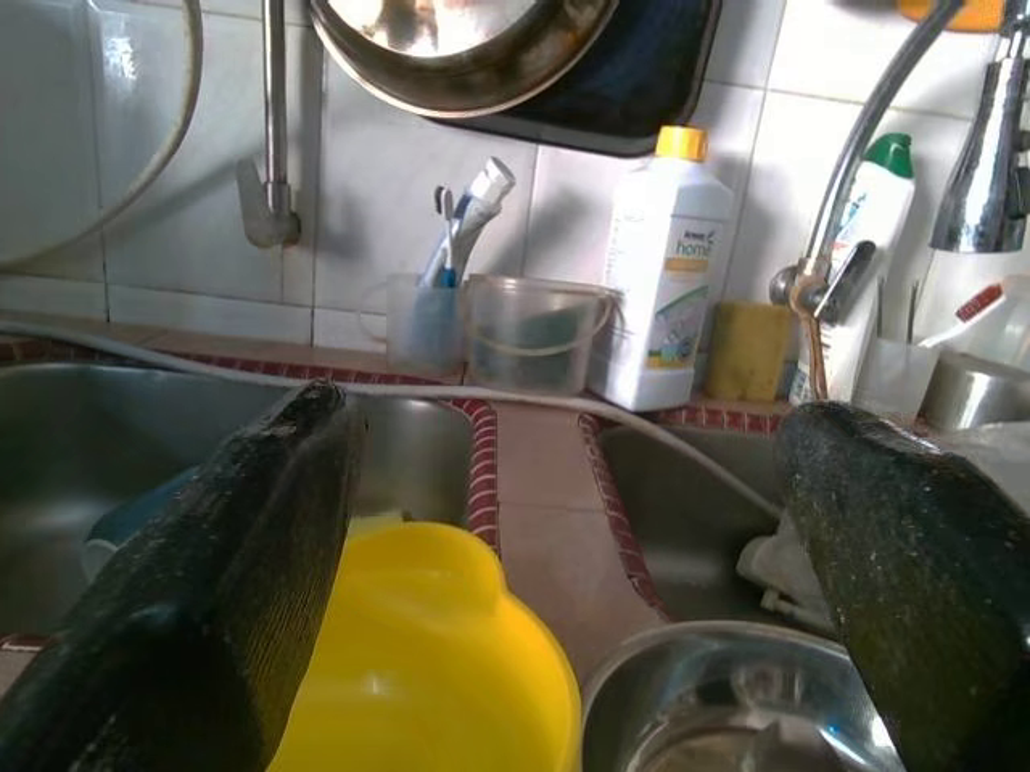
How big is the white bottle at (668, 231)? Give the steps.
Real span ≈ 22.2 cm
Endpoints: (642, 410), (684, 128)
Span in the image = sqrt((684 - 642)^2 + (410 - 128)^2) = 285 px
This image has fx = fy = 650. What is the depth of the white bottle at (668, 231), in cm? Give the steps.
Distance from the camera = focal length * real span / span in the image = 650 * 22.2 / 285 = 50.6 cm
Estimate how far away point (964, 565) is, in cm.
6.3
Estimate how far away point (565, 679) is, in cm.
15.9
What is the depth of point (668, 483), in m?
0.552
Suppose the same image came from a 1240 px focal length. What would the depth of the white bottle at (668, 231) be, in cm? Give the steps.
Distance from the camera = focal length * real span / span in the image = 1240 * 22.2 / 285 = 96.6 cm
